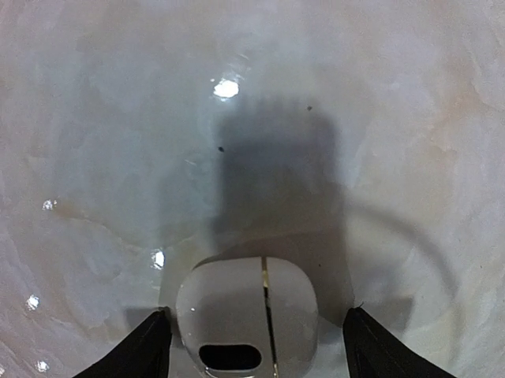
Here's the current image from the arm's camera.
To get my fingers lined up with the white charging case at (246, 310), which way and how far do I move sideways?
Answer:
3 millimetres to the left
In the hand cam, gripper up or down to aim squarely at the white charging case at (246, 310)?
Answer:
Up
